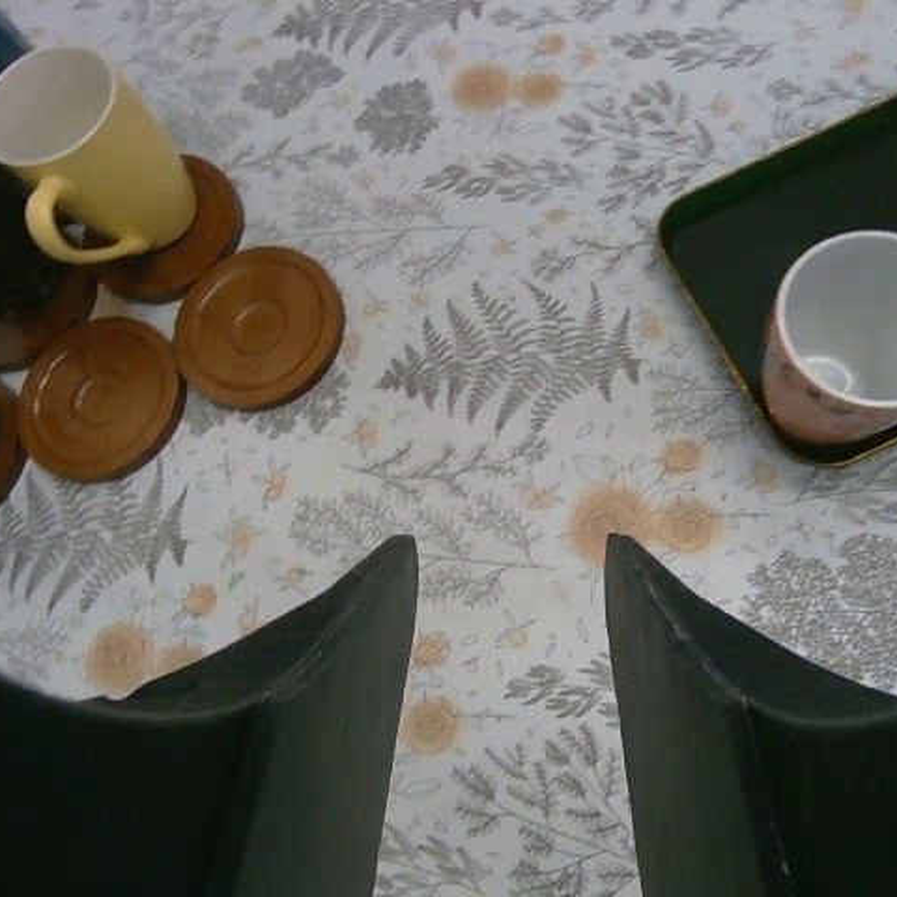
Is the brown coaster at (101,393) positioned on the right or on the left of the dark green tray at (879,169), as seen in the image?
left
On screen, is the brown coaster at (101,393) positioned down or up compared with the dark green tray at (879,169)?
down
